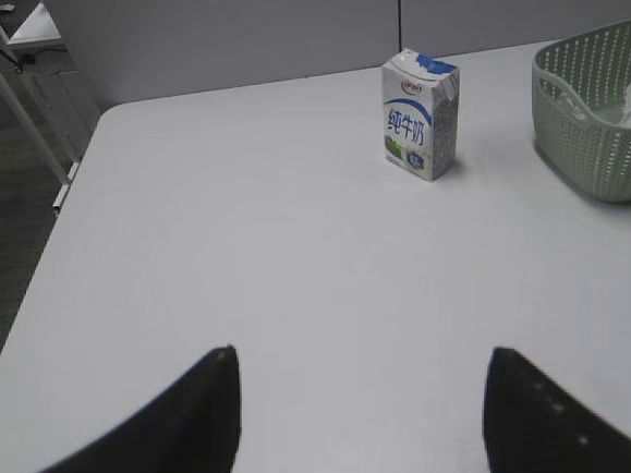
(1) sideways offset the basket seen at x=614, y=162 vs gripper
Solution: Right by 198 mm.
(2) Is the basket beyond where the jaws end up after a 200 mm advance along their pointing direction? Return a boolean.
Solution: True
